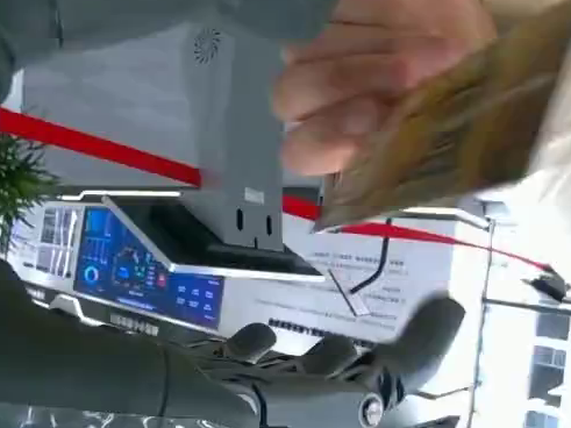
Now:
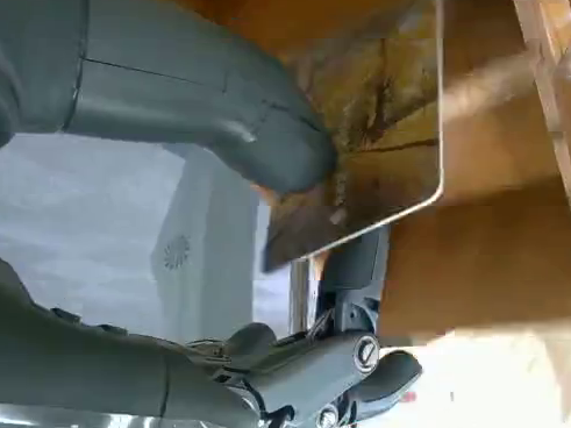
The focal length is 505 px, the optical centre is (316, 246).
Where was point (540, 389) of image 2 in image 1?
out of view
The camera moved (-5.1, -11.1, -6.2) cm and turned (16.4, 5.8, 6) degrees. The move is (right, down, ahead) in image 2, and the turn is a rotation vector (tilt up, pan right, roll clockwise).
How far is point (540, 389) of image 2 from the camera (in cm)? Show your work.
In image 1: out of view, so can't triangulate
Depth by eye ~ 58.0 cm
